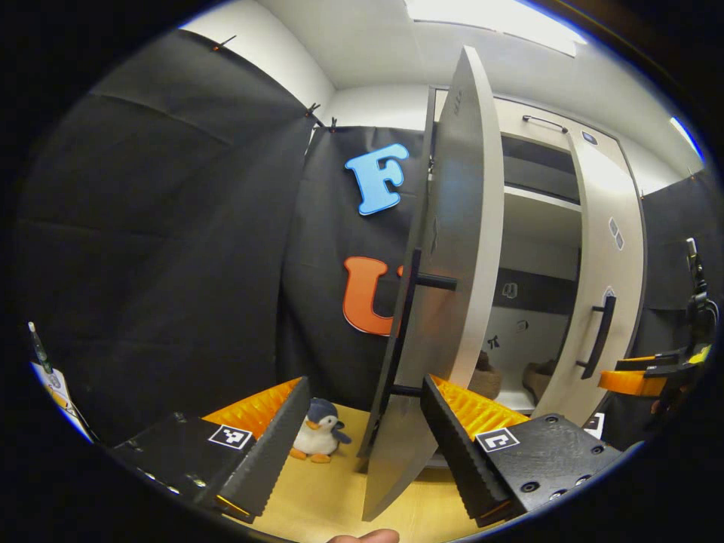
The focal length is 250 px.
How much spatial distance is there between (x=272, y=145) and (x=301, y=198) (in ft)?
0.97

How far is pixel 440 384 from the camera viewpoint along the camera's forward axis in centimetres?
12.7

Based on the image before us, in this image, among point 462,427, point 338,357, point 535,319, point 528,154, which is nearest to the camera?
point 462,427

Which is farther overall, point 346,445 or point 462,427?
point 346,445

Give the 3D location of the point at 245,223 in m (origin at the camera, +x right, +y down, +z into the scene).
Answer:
(-0.402, -0.186, 0.746)

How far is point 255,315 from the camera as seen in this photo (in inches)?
31.74

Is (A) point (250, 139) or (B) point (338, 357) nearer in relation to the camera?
(A) point (250, 139)

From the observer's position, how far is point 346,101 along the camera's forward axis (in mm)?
1108

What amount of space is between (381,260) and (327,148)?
70.7cm

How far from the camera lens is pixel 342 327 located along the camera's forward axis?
0.95 m

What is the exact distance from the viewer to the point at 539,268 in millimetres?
554

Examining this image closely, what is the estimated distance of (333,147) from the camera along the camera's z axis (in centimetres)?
106.7

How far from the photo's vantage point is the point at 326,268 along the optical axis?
96.1cm

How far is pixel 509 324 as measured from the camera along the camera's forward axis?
1.852 ft

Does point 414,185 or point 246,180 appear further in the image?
point 414,185

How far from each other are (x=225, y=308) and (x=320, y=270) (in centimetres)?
41.0

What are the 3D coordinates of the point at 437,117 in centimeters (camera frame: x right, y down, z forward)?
(15.7, -38.2, 40.3)

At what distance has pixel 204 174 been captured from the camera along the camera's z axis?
0.55m

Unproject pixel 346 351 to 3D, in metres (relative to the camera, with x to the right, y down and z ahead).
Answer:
(-0.067, 0.374, 0.939)

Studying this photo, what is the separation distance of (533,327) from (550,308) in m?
0.08

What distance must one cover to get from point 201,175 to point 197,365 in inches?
25.74

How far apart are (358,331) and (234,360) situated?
19.82 inches

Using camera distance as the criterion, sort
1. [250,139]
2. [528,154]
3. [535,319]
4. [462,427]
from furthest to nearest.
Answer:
[250,139]
[535,319]
[528,154]
[462,427]
